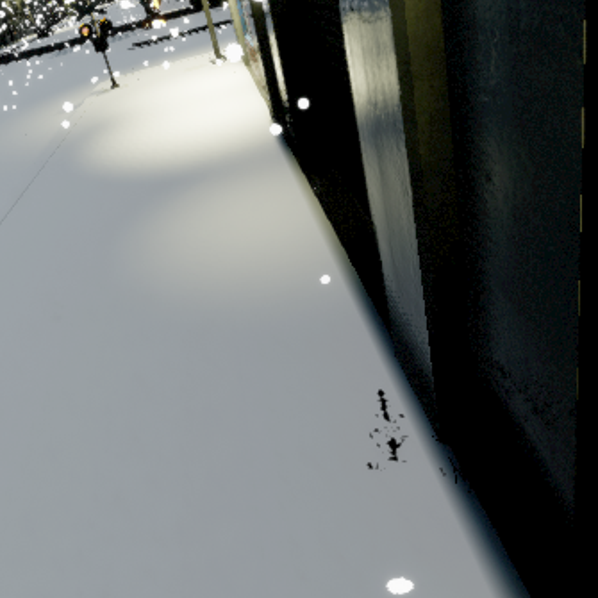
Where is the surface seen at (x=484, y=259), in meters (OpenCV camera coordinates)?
(0.87, -0.20, 2.82)

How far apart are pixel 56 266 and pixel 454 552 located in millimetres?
5832

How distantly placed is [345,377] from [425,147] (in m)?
2.23

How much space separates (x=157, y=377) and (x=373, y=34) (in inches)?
132

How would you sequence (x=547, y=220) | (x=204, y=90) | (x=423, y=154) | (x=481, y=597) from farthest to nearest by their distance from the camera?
(x=204, y=90), (x=481, y=597), (x=423, y=154), (x=547, y=220)

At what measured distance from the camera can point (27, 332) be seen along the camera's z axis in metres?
5.95

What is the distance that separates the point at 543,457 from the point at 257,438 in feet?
6.42

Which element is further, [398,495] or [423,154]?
[398,495]

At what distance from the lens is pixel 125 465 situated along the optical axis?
13.7 ft

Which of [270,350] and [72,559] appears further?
[270,350]

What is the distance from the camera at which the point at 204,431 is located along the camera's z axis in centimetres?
432

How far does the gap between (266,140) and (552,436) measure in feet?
27.1

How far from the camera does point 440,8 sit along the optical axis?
2426 mm

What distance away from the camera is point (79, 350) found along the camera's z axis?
5.49m

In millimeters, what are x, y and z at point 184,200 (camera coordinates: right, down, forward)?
(-1714, -1475, 8289)

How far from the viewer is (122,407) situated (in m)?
4.69

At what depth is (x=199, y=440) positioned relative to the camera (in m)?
4.25

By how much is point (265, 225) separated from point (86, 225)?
2995 millimetres

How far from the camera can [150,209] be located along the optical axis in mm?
8248

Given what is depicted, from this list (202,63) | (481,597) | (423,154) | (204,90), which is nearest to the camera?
(423,154)

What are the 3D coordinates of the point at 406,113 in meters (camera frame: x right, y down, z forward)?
(0.50, -0.89, 2.69)

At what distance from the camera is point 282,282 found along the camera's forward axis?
583 cm

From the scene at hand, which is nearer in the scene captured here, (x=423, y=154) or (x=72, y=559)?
(x=423, y=154)
